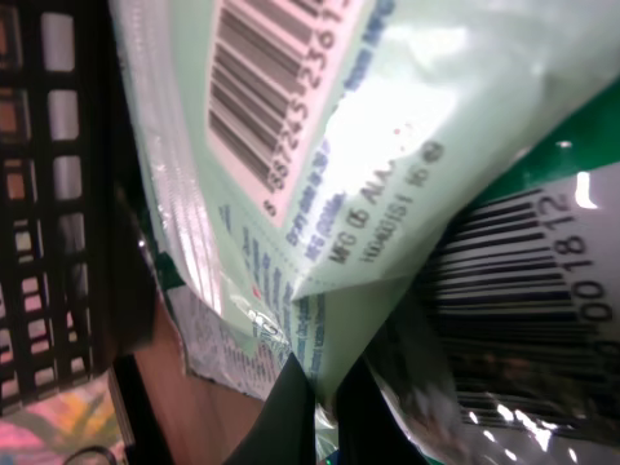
Q: Which object, the point at (8, 202) or the point at (280, 399), has more distance to the camera?
A: The point at (8, 202)
Q: So how much further back is the point at (1, 406) than the point at (67, 162), then? No need to be exact.
A: 2 inches
Q: What's the 3D distance the point at (106, 248) to the point at (1, 406)? No need to be exact.
A: 5 inches
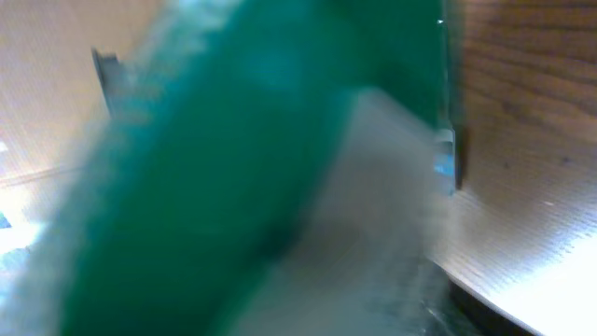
Q: Which object, the point at (475, 95) or the point at (452, 217), has more distance to the camera?
A: The point at (452, 217)
Q: So how much further back is the point at (90, 107) than the point at (512, 289), then? No need to be exact.
A: 19 inches
Q: What's the 3D distance the point at (90, 107) to the point at (593, 209)? No need to be exact.
A: 36 inches
